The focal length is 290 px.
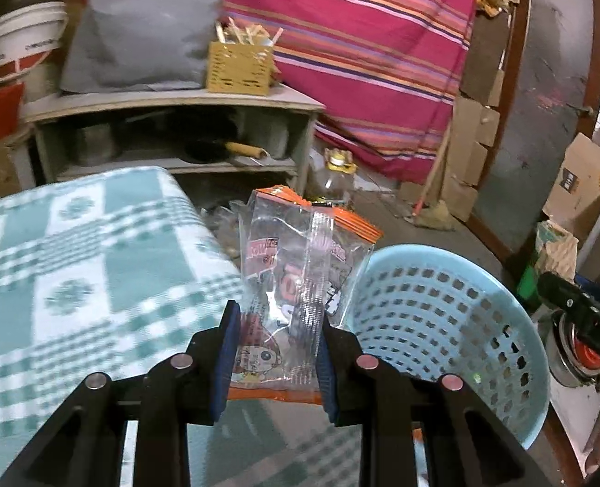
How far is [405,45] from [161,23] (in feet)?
3.17

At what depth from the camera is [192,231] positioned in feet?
0.92

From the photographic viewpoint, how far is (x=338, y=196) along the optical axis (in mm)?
1092

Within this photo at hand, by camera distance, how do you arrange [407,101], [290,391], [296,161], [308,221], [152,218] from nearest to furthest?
[290,391], [308,221], [152,218], [296,161], [407,101]

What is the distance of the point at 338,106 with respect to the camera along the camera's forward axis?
1.05 m

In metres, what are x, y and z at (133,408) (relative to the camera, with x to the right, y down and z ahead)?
(-0.043, 0.045, 0.057)

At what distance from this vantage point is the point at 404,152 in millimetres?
1329

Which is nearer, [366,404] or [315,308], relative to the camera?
[366,404]

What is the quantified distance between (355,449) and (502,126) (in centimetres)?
164.1

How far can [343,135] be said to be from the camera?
46.25 inches

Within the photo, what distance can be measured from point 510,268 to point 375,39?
130.1 cm

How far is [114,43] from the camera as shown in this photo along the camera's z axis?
467 millimetres

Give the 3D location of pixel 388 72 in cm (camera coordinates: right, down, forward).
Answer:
(38.5, -70.9, 100.6)

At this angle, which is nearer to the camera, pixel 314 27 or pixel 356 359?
pixel 356 359

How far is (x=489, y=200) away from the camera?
4.384 feet

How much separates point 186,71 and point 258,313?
2.289ft

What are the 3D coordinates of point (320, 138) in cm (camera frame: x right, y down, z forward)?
(9.4, -44.4, 116.1)

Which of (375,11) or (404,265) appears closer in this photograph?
(404,265)

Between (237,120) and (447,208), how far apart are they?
119.4cm

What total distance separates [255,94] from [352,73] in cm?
55.6

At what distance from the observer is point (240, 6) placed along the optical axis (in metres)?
0.68

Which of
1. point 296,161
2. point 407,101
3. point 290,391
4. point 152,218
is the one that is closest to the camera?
point 290,391

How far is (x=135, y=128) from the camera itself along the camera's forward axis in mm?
746
